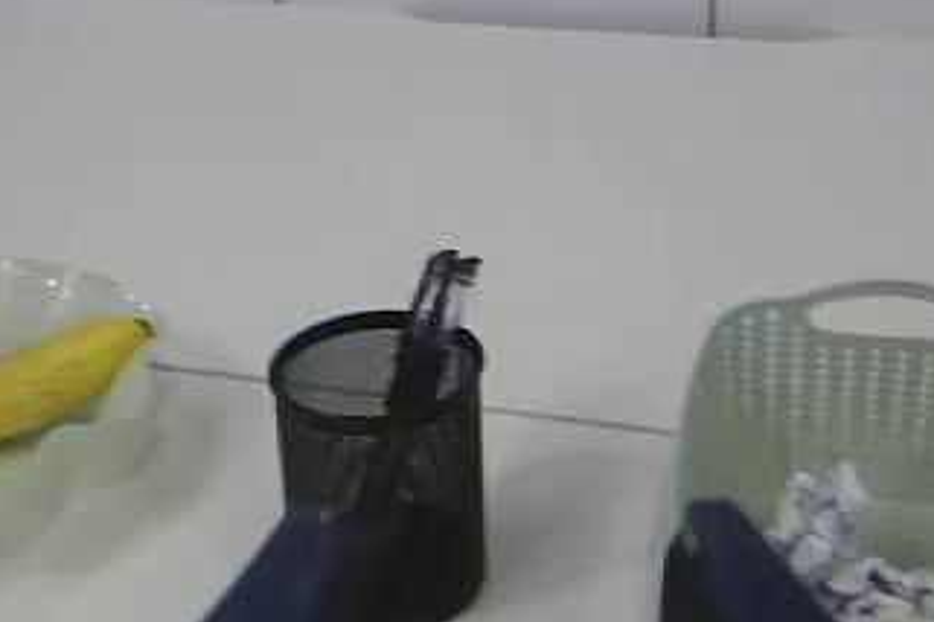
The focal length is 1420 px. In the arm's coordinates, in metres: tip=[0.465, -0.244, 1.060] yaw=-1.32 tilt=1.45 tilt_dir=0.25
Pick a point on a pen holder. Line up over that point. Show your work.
Pen holder: at (382, 466)
Going straight down, the gripper lands: below the image
Gap right in the image ≈ -0.041 m
Gap up in the image ≈ 0.310 m
Image right, in the arm's axes = (cos(yaw), sin(yaw)) = (cos(-1.32), sin(-1.32)) = (0.248, -0.969)
Image up, in the arm's axes = (-sin(yaw), cos(yaw)) = (0.969, 0.248)
Move = gap right · image right + gap up · image up = -0.041 · (0.248, -0.969) + 0.310 · (0.969, 0.248) = (0.290, 0.117) m
Goal = tip + move = (0.465, -0.244) + (0.290, 0.117) = (0.755, -0.127) m
Length of the move = √(0.290² + 0.117²) = 0.313 m
Lined up before moving (within 0.02 m)? 0.313 ≥ 0.02, so no
